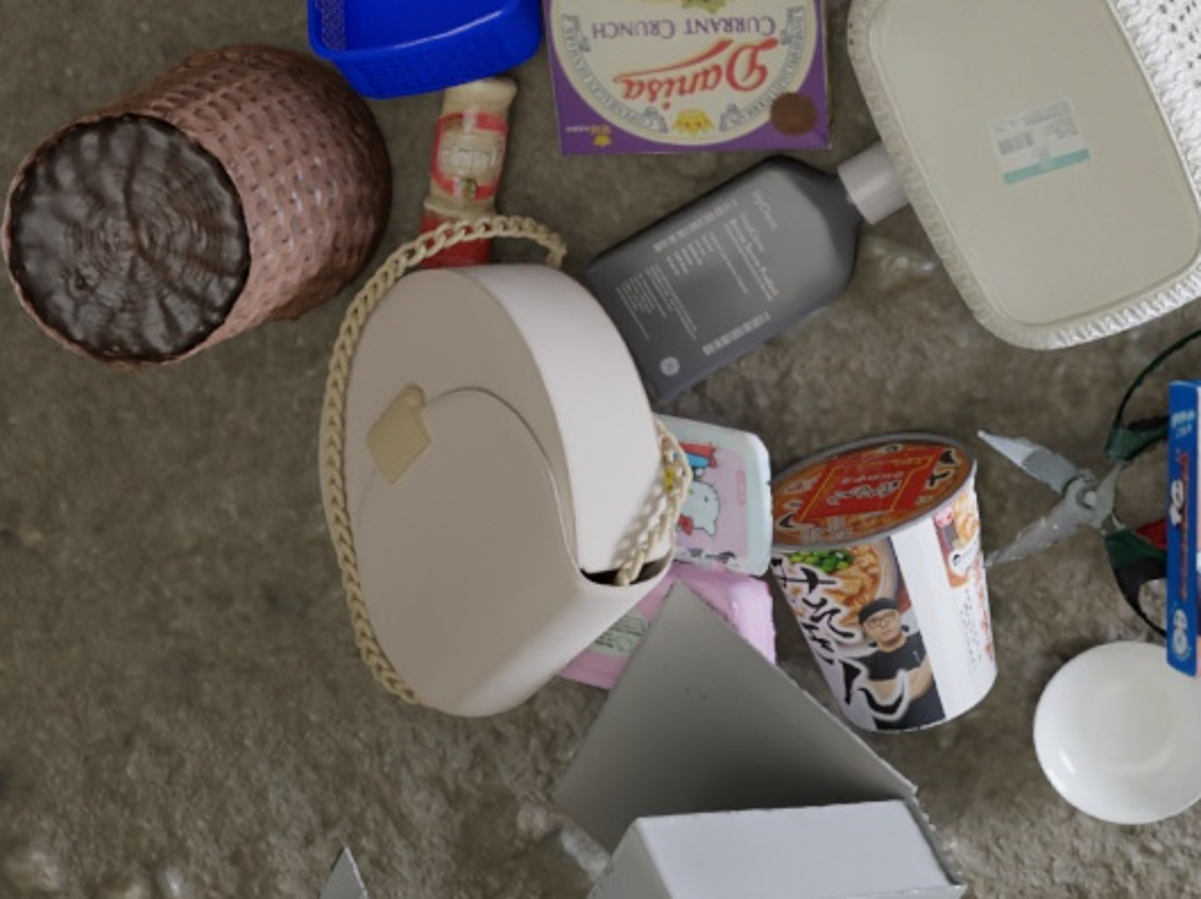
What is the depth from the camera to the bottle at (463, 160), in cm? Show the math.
Opposite edges: (481, 79), (452, 266)
Actual size across the view ≈ 10.1 cm
Size in the image = √((481 - 452)² + (266 - 79)²) = 189 px
Focal length ≈ 2080 px
Depth = focal length · actual size / size in the image = 2080 · 10.1 / 189 = 111.2 cm
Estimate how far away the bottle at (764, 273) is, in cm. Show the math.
Opposite edges: (620, 332), (895, 170)
Actual size across the view ≈ 16.9 cm
Size in the image = √((895 - 620)² + (332 - 170)²) = 319 px
Depth = focal length · actual size / size in the image = 2080 · 16.9 / 319 = 110.2 cm
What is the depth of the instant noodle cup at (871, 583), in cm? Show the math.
Opposite edges: (885, 435), (885, 733)
Actual size across the view ≈ 15.7 cm
Size in the image = 733 - 435 = 298 px
Depth = focal length · actual size / size in the image = 2080 · 15.7 / 298 = 109.6 cm
